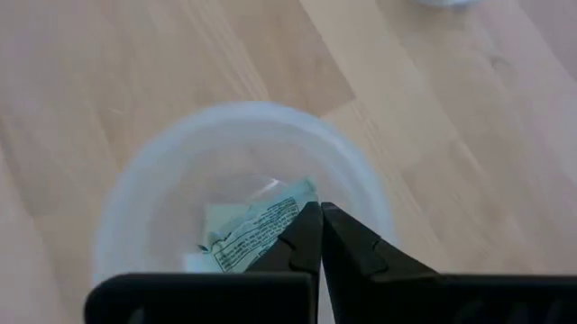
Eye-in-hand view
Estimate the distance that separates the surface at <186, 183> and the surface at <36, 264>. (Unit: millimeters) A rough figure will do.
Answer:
91mm.
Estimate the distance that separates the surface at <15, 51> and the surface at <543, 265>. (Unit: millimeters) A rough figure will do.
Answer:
347mm.
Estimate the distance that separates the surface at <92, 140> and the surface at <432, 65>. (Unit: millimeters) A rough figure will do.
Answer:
225mm.
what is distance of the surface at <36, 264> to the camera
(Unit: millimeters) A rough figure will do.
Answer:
158mm.
